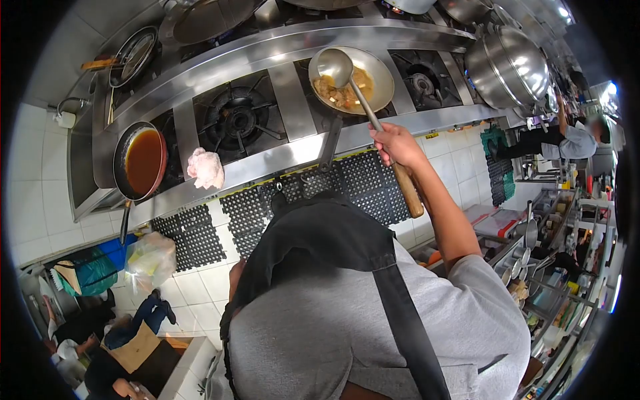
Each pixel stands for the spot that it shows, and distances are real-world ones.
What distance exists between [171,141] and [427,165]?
79.4 cm

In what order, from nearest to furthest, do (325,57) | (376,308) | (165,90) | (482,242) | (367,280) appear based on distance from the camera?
(376,308)
(367,280)
(325,57)
(165,90)
(482,242)

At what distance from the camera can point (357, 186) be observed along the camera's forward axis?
145.1 cm

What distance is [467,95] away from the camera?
2.262ft

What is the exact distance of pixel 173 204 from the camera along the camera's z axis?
2.203 ft

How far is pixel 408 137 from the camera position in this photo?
37.6 cm

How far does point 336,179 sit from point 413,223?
73.4 centimetres

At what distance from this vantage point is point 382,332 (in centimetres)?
15.1

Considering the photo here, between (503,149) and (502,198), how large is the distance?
1.780ft

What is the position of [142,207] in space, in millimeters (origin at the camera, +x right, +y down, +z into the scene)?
(-714, 50, 601)

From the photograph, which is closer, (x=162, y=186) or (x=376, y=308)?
(x=376, y=308)

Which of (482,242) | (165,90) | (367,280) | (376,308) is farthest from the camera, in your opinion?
(482,242)

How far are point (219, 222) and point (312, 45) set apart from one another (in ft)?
4.13

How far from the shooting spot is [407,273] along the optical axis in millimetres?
206

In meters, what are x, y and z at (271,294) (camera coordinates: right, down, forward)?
(-0.056, 0.120, 0.223)

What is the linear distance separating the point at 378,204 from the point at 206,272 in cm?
142.5

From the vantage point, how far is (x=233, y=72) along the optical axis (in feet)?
2.06

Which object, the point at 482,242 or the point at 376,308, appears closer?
the point at 376,308

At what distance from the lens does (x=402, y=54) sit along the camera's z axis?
25.87 inches

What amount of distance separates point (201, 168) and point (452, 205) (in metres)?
0.67

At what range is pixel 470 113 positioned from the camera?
75.9cm

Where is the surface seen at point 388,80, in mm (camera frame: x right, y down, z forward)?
(234, -386, 582)
